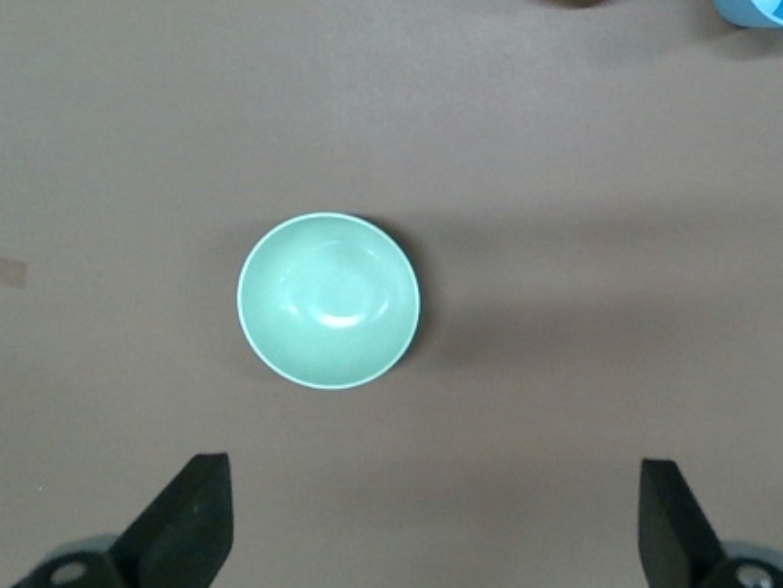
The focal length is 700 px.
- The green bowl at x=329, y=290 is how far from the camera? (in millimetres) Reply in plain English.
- The distance between the lens and the green bowl at x=329, y=290 is 560 millimetres.
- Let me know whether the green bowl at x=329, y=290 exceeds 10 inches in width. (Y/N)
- N
